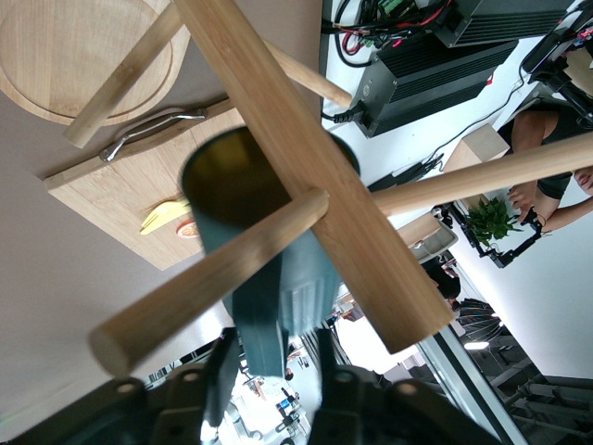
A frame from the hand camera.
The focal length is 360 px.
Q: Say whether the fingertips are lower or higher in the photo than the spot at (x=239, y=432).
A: Higher
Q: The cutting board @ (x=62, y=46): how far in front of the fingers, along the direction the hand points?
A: 10.8 cm
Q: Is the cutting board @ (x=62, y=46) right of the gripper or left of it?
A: Left
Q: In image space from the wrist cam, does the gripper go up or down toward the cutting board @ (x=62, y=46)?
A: Up
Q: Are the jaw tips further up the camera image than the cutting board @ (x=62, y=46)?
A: No
